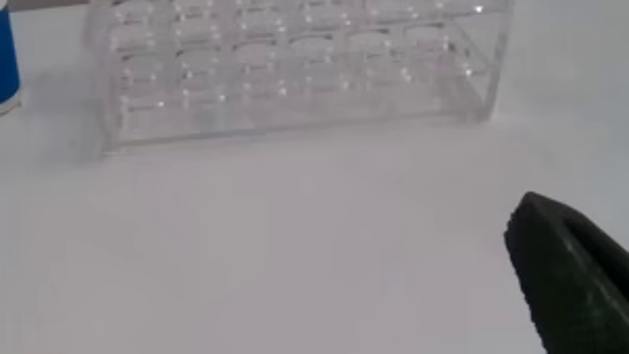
### distance from camera to pixel [627, 9]? Round it. Tell me briefly.
It's roughly 56 centimeters from the lens.

### distance from camera to pixel [330, 346]? Round it. Tell me briefly.
It's roughly 29 centimeters from the lens.

### distance from camera to pixel [17, 38]? Round it. Tell me briefly.
It's roughly 54 centimeters from the lens.

### distance from camera to pixel [419, 334]? Round it. Tell me briefly.
It's roughly 30 centimeters from the lens.

